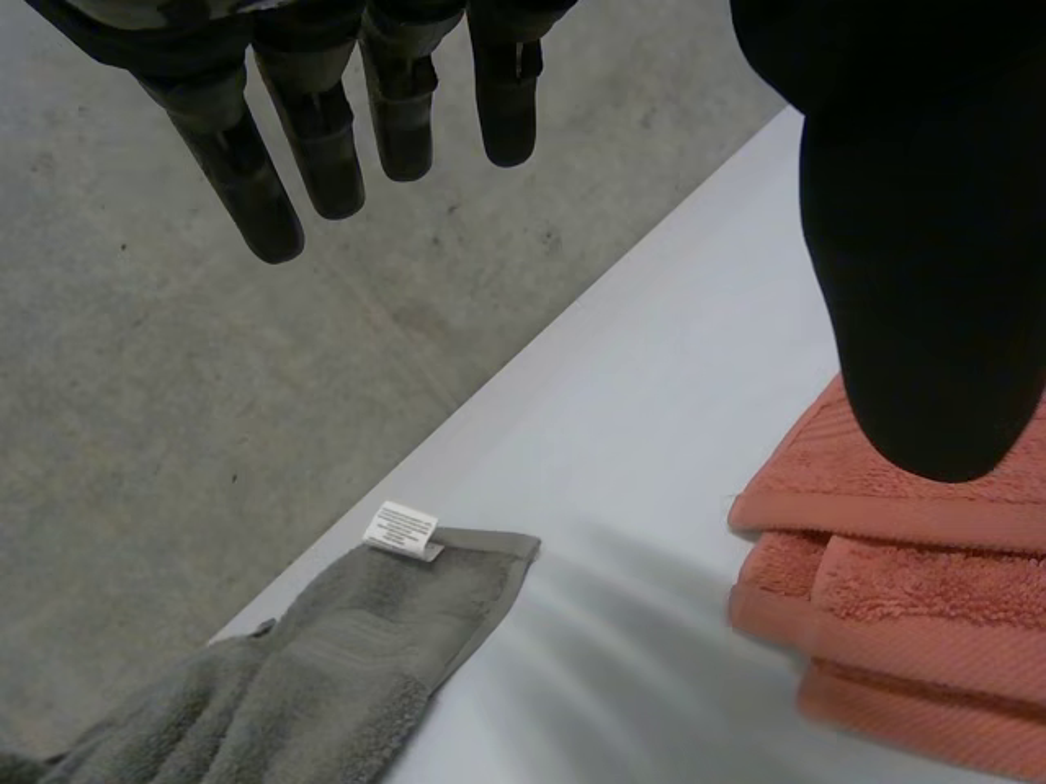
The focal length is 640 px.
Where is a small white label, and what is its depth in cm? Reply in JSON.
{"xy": [401, 530], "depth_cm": 35.8}
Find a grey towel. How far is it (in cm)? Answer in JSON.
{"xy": [311, 701], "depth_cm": 30.2}
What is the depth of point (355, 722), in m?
0.280
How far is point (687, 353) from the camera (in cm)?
43.3
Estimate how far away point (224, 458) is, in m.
0.607
